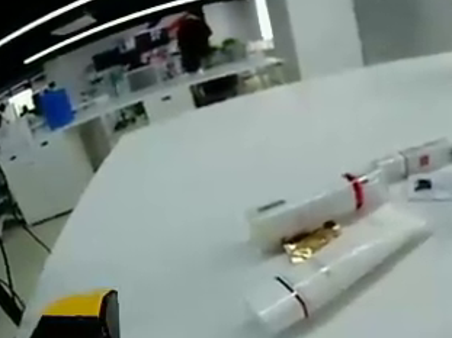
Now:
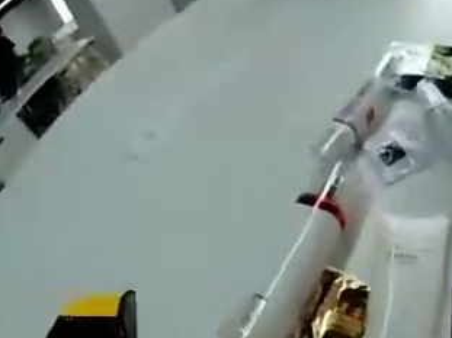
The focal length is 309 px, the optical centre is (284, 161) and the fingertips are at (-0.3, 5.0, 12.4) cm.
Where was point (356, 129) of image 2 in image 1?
[408, 163]
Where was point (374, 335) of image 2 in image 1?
[330, 256]
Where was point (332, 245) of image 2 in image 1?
[343, 211]
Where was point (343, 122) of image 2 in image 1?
[403, 155]
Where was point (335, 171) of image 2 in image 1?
[374, 173]
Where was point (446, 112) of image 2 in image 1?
out of view
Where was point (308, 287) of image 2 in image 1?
[313, 219]
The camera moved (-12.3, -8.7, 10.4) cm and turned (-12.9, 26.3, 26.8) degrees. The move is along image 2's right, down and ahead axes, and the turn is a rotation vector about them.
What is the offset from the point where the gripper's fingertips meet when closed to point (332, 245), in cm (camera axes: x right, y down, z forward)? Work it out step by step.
Same point in image 1: (343, 211)
Lens distortion: small
Corrected for the turn = (343, 211) rotated by (12.9, -26.3, -26.8) degrees = (203, 144)
Disparity in x = 203 - 332 = -129 px
Pixels from centre = 203 - 284 = -81 px
Depth = (focal length * move right - pixels from centre * move ahead) / disparity = (309 * (-12.3) - (-81) * 10.4) / (-129) = (-3800.7 - (-842.4)) / (-129) = -2958.3 / (-129) = 22.9 cm
Right of the camera ≈ 3.6 cm
Down from the camera ≈ 6.5 cm
Offset = (right, down, depth) - fingertips = (3.6, 6.5, 22.9) - (-0.3, 5.0, 12.4) = (3.9, 1.5, 10.5) cm
Would the fingertips close on that exact spot? no
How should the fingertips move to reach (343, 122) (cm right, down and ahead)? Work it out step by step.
Same point in image 1: (403, 155)
Lens distortion: small
Corrected for the turn = (403, 155) rotated by (12.9, -26.3, -26.8) degrees = (230, 67)
Disparity in x = 230 - 343 = -113 px
Pixels from centre = 230 - 284 = -54 px
Depth = (focal length * move right - pixels from centre * move ahead) / disparity = (309 * (-12.3) - (-54) * 10.4) / (-113) = (-3800.7 - (-561.6)) / (-113) = -3239.1 / (-113) = 28.7 cm
Right of the camera = (x - centre x) * depth / focal length = (343 - 284) * 28.7 / 309 = 5.5 cm
Down from the camera = (y - centre y) * depth / focal length = (122 - 161) * 28.7 / 309 = -3.6 cm
Offset = (right, down, depth) - fingertips = (5.5, -3.6, 28.7) - (-0.3, 5.0, 12.4) = (5.8, -8.6, 16.3) cm
Would the fingertips close on that exact spot? no
